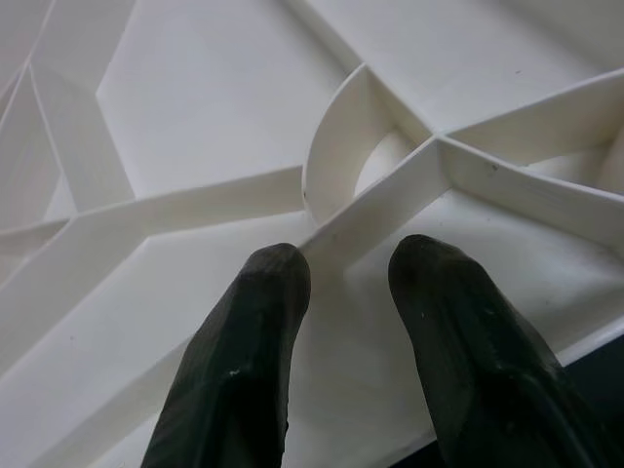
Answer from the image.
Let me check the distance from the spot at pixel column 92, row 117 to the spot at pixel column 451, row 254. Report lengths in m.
0.19 metres
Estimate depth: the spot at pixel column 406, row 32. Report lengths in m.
0.13 metres
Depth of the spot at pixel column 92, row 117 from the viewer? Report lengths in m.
0.19 metres
